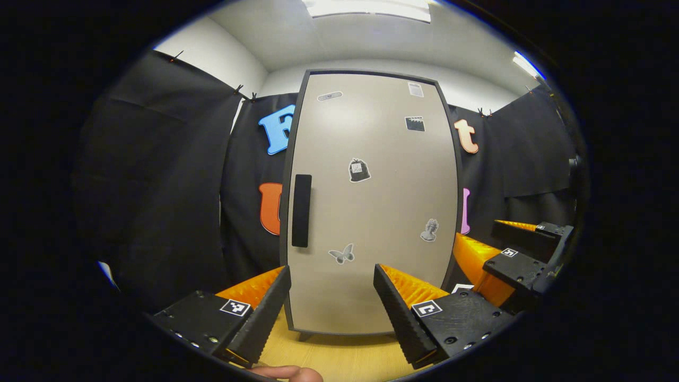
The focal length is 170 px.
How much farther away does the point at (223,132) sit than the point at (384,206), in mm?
Approximately 472 mm
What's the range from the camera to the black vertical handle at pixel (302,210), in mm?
Approximately 311 mm
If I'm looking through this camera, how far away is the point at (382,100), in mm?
Approximately 357 mm
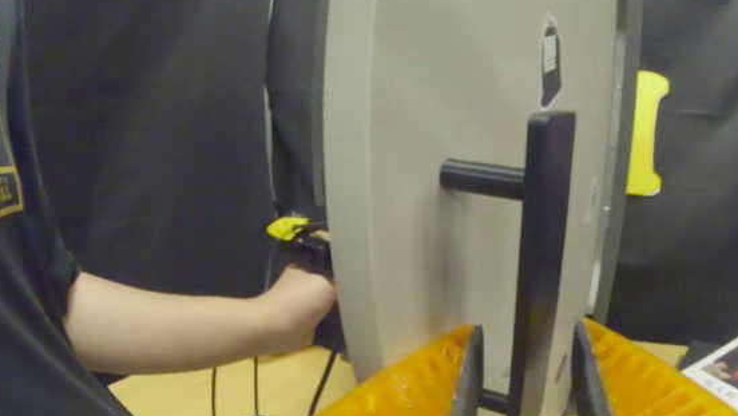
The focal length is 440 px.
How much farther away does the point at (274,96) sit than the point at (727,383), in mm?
Approximately 761 mm
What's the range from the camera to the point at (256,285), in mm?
Approximately 1161 mm
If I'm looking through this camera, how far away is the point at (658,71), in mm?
Approximately 655 mm
